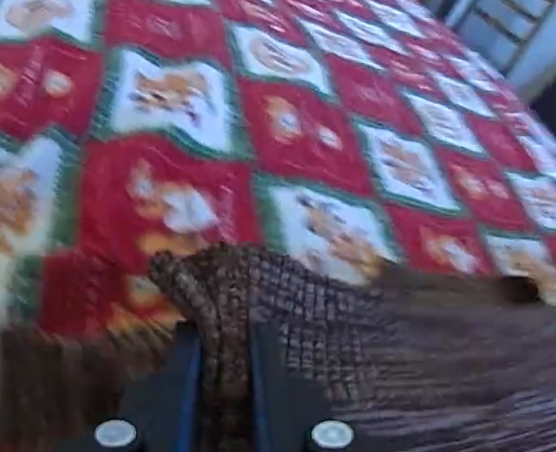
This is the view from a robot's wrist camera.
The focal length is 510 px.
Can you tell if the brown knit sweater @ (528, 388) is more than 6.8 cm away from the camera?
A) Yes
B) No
A)

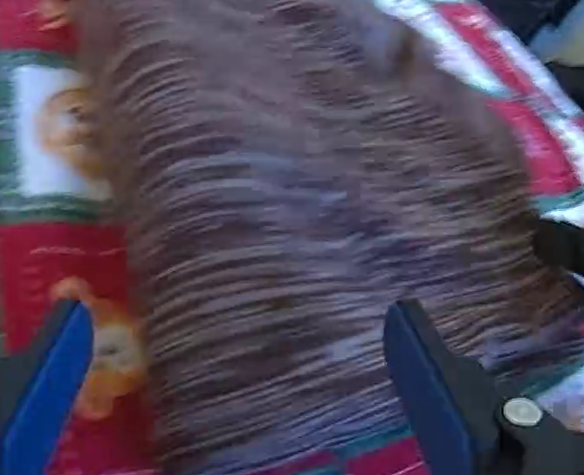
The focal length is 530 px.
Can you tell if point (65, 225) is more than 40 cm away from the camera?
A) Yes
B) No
B)

